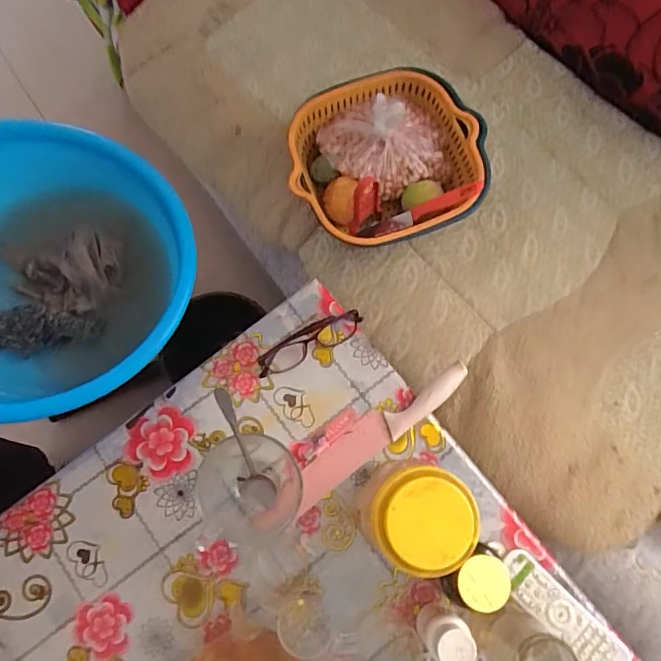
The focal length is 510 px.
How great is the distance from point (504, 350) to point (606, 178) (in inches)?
11.98

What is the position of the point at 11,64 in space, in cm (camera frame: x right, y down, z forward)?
(-89.7, -74.7, 142.5)

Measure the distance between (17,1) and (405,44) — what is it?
100.4 centimetres

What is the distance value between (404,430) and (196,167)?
0.60m

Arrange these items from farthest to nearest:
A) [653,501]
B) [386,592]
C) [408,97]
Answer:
[408,97]
[653,501]
[386,592]

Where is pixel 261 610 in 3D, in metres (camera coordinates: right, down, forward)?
(-0.074, 0.298, 0.536)

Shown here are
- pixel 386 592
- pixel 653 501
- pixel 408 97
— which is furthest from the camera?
pixel 408 97

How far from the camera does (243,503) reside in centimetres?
57.2

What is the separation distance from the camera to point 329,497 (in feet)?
1.90

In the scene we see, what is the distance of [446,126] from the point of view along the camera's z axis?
2.382 feet

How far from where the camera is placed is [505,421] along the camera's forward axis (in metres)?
0.67

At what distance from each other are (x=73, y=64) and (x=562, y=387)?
1379 millimetres

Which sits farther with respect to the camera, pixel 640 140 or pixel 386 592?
pixel 640 140

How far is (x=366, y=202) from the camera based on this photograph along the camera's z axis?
690 mm

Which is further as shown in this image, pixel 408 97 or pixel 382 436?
pixel 408 97

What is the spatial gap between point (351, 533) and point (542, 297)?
1.357 feet

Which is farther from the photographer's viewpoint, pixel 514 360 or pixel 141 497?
pixel 514 360

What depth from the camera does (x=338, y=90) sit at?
2.328 feet

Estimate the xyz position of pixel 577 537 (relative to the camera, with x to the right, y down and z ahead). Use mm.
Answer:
(306, 258, 643)

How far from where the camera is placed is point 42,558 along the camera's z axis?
1.823 feet

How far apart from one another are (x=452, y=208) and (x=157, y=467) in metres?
0.48

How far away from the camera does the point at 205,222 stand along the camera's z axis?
1.22 meters

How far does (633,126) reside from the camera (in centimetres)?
78.4
